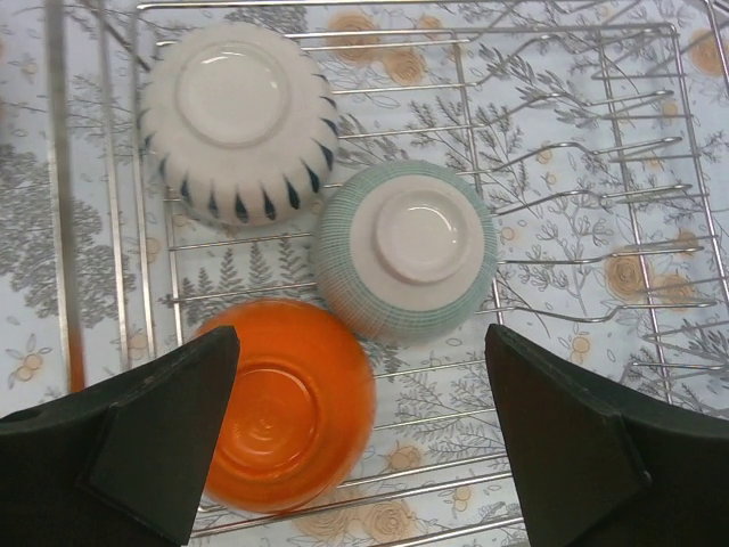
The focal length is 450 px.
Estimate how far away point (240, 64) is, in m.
0.221
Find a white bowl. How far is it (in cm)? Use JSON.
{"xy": [239, 111], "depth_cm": 21.8}
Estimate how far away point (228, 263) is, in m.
0.286
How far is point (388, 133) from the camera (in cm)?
31.1
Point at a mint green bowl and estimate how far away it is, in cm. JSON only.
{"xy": [406, 247], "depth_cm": 21.6}
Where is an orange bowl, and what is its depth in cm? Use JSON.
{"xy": [300, 415], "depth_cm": 20.3}
